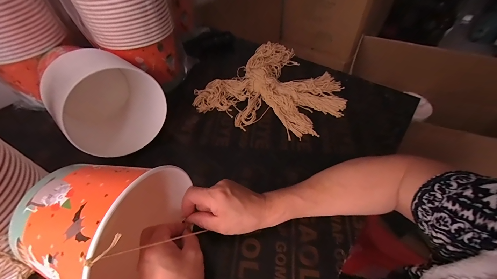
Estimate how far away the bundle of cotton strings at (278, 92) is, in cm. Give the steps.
Endpoints: (193, 102), (346, 106)
Physical span ≈ 36.8 cm
Span in the image = √((346 - 193)² + (106 - 102)²) = 153 px
Focal length ≈ 220 px
Depth = focal length × physical span / span in the image = 220 × 36.8 / 153 = 52.9 cm
